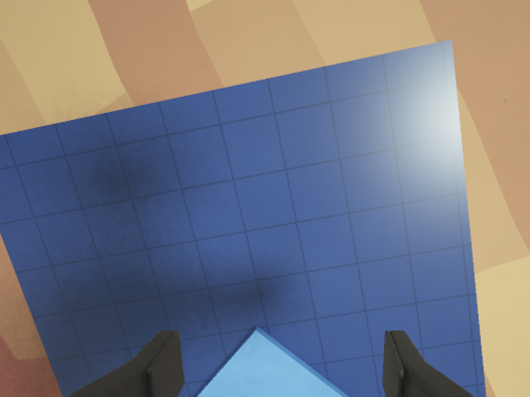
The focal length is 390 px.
Sideways adjustment for point (x=188, y=33)? Left 5.8 centimeters.
Sideways adjustment for point (x=342, y=315)? Right 2.7 centimeters.
Sideways adjustment for point (x=447, y=297)? Right 9.2 centimeters.
I want to know how far point (x=342, y=315) is from the camera. ~24.7 centimeters.
